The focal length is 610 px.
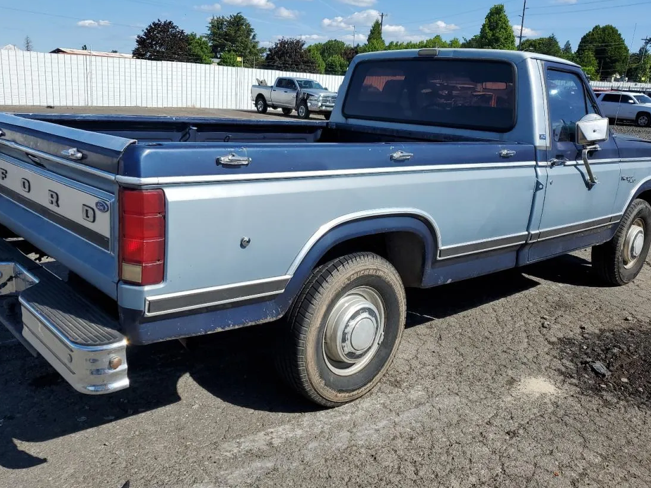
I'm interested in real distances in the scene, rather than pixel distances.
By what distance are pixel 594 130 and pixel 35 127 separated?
3646mm

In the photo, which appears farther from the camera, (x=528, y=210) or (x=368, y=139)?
(x=368, y=139)

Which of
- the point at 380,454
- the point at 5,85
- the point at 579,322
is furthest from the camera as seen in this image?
the point at 5,85

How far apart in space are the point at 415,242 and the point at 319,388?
1.03m

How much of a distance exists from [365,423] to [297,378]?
477 mm

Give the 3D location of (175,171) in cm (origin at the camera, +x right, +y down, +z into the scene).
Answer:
(-60, -29, 243)

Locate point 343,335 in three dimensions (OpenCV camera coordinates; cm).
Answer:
(10, 49, 330)

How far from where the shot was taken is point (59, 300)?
8.99ft

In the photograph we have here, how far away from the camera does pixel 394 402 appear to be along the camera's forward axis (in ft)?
11.7

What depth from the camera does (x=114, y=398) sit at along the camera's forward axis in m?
3.38

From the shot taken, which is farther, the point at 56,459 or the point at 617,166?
the point at 617,166

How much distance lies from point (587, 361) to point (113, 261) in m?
3.36

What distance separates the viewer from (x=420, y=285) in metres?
3.77

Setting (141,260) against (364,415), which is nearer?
(141,260)

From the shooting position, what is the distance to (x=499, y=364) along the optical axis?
4.19 meters

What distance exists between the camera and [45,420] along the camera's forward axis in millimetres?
3120

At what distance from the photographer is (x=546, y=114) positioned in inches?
172

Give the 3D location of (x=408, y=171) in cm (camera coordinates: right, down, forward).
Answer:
(46, -40, 337)

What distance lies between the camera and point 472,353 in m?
4.34

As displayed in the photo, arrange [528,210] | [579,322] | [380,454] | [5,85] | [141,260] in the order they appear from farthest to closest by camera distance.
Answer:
[5,85]
[579,322]
[528,210]
[380,454]
[141,260]

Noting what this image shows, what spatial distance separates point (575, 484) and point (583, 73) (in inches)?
131

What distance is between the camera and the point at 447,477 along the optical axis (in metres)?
2.92

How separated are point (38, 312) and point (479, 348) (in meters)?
3.00
